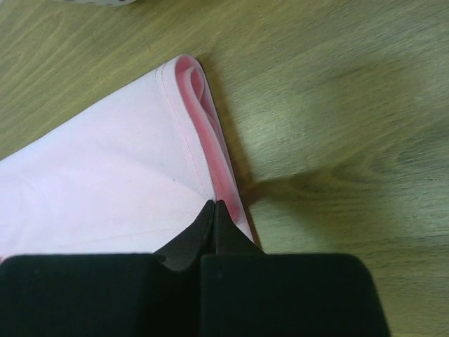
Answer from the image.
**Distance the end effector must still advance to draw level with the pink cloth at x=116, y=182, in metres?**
0.046 m

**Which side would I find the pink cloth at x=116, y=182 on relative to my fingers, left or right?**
left

